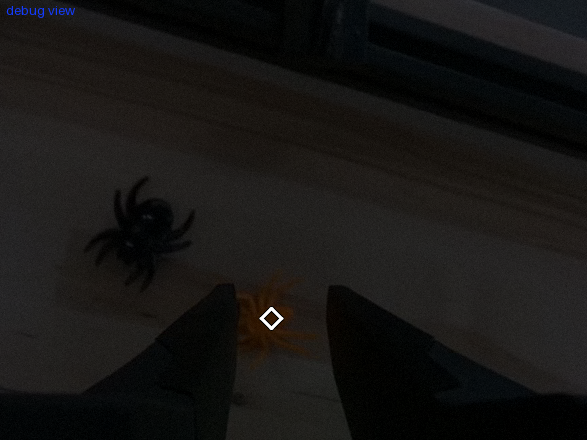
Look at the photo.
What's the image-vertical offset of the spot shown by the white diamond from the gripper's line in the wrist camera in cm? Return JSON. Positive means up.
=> {"up_cm": -1.9}
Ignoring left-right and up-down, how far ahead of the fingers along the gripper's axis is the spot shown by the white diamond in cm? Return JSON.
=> {"estimate_cm": 2.8}
